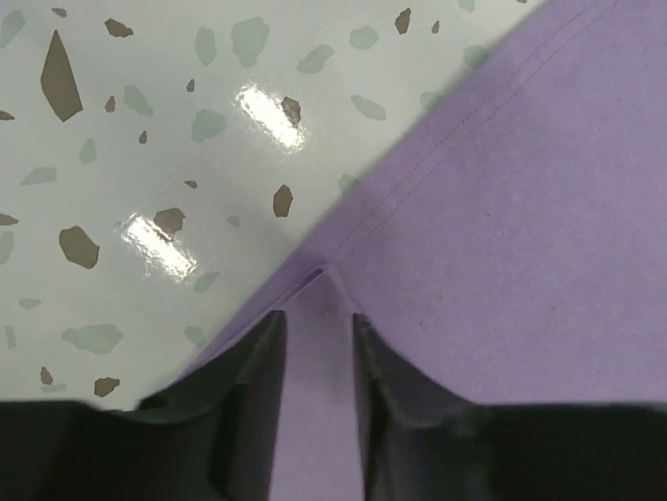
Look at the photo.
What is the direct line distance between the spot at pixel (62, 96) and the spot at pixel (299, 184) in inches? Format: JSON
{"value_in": 4.0}
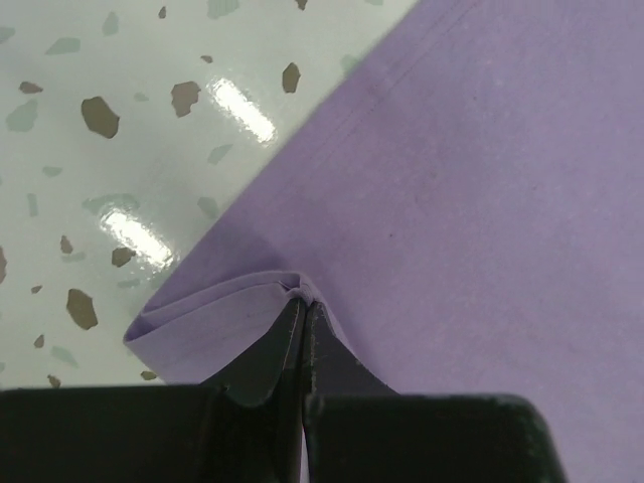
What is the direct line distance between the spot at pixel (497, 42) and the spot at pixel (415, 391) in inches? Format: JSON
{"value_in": 7.5}
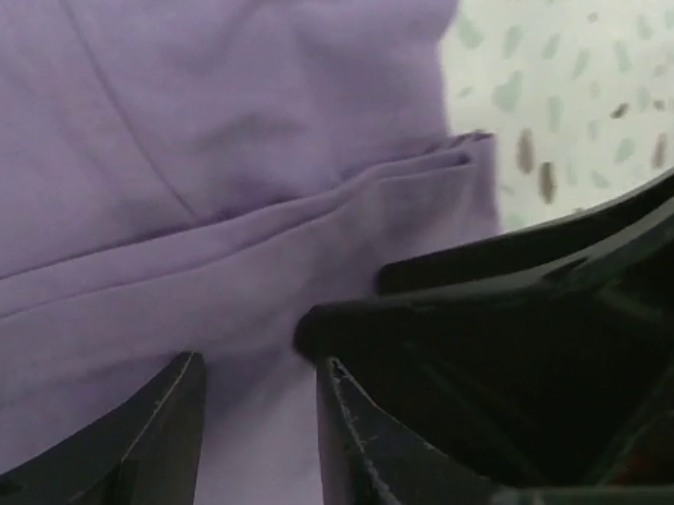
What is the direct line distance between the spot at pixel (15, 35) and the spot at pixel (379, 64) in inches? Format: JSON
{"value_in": 4.6}
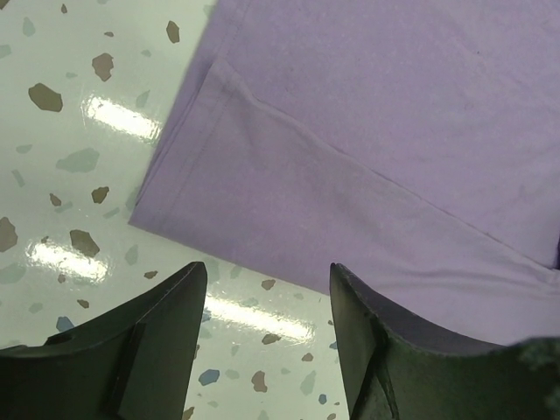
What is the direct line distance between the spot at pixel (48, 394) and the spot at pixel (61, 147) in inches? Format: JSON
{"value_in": 7.9}
